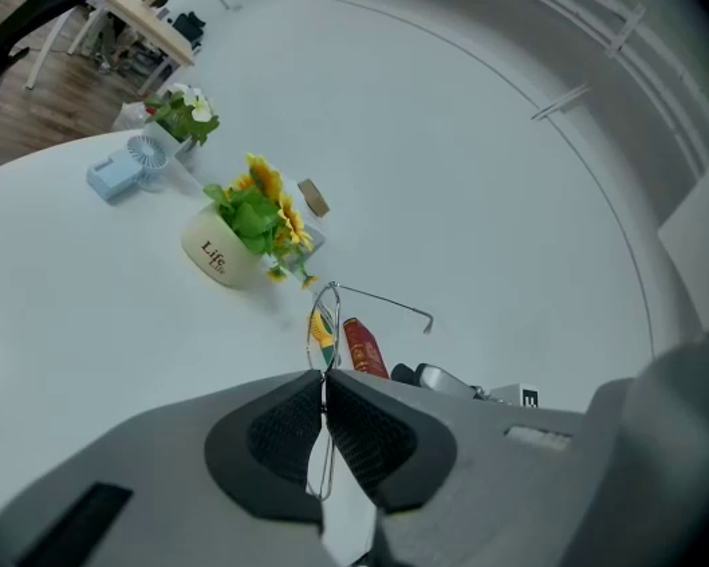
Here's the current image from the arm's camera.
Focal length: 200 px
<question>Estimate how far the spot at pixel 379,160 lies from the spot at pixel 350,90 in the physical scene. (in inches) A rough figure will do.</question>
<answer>Approximately 21 in.</answer>
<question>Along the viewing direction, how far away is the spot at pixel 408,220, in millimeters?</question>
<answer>Approximately 821 mm.</answer>
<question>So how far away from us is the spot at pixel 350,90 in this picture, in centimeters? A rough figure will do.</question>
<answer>Approximately 87 cm.</answer>
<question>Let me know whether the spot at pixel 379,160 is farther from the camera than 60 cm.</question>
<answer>Yes.</answer>
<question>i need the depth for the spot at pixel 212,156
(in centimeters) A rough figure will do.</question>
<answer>Approximately 105 cm.</answer>
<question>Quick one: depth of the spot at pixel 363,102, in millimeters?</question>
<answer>Approximately 860 mm.</answer>
